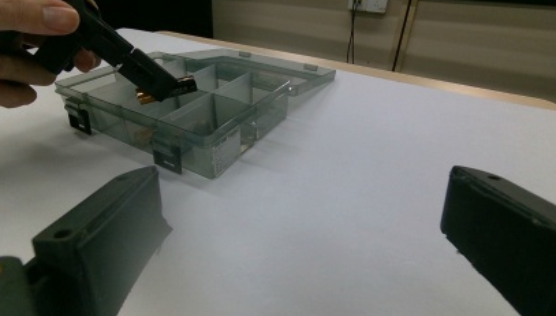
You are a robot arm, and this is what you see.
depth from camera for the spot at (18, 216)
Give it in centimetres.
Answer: Approximately 19.8 centimetres.
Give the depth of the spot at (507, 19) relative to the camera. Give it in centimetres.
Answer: Maybe 122.7 centimetres.
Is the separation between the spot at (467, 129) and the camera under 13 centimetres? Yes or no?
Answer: No.
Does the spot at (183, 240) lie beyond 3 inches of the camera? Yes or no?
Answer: Yes.
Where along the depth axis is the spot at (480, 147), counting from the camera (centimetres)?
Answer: Approximately 27.9 centimetres.
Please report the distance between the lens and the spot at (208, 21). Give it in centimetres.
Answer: 139.5 centimetres, roughly.
